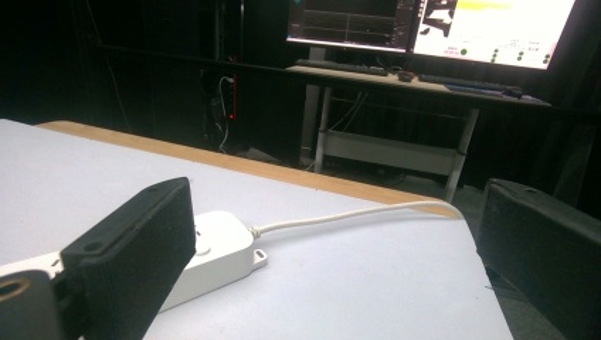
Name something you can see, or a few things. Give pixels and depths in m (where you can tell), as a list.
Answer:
- cable (355, 214)
- power strip (217, 251): 0.248 m

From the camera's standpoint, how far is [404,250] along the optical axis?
32.8 cm

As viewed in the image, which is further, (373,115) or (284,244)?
(373,115)

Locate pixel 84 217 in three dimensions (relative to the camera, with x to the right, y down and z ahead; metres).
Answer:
(-0.224, 0.050, 0.317)

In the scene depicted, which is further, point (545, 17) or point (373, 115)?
point (373, 115)

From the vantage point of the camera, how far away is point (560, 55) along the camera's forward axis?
144.8cm

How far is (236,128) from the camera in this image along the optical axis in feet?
6.909

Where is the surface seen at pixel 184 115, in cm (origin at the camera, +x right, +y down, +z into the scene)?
(-59.5, -28.1, 159.1)

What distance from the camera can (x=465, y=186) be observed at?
197.8 centimetres

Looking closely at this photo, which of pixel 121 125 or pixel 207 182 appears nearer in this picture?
pixel 207 182

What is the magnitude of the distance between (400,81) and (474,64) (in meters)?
0.443

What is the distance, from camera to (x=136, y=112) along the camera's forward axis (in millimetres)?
1458

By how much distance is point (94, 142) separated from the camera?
509mm

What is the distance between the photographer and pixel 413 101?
1885mm

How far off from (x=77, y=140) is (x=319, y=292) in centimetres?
48.1

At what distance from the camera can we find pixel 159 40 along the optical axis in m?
1.458

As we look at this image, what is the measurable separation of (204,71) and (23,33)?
0.838 meters

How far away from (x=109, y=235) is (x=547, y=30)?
1733mm
